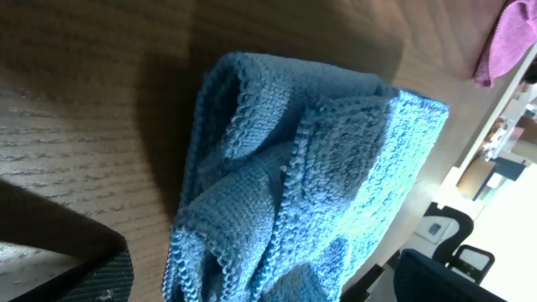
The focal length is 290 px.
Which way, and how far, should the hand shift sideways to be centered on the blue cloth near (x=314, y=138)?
Right by 1.6 cm
